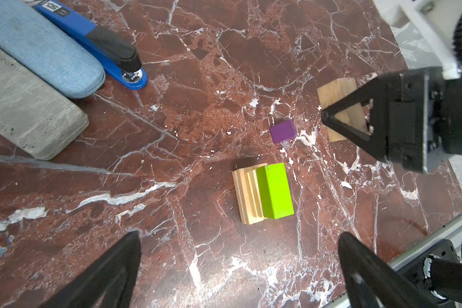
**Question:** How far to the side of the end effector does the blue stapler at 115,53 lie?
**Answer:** 15.6 cm to the left or so.

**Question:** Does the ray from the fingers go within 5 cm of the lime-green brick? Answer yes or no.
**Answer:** no

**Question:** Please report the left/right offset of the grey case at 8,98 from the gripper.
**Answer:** Best guess: 25.8 cm to the left.

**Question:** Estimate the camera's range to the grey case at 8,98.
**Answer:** Estimated at 21.9 cm.

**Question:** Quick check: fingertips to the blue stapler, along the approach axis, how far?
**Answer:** Still 20.5 cm.

